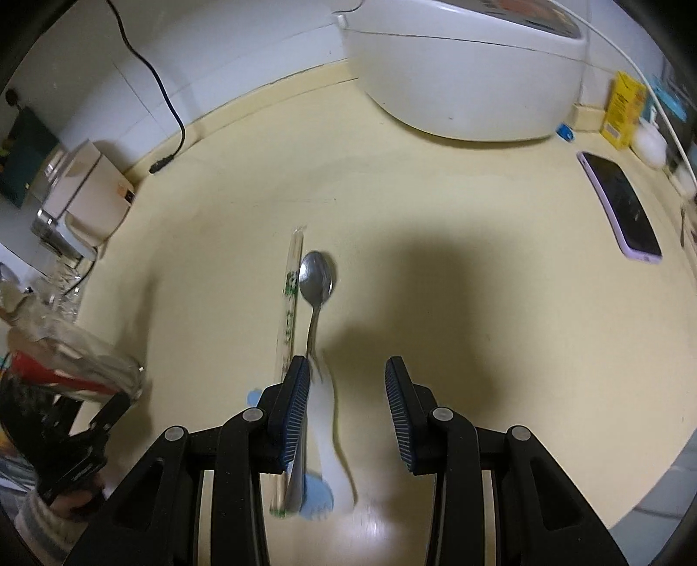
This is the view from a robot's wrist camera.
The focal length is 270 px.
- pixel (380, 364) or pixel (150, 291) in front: pixel (380, 364)
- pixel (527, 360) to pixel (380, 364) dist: 4.0 inches
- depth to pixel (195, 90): 12.9 inches
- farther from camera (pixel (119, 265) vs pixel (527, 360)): pixel (119, 265)
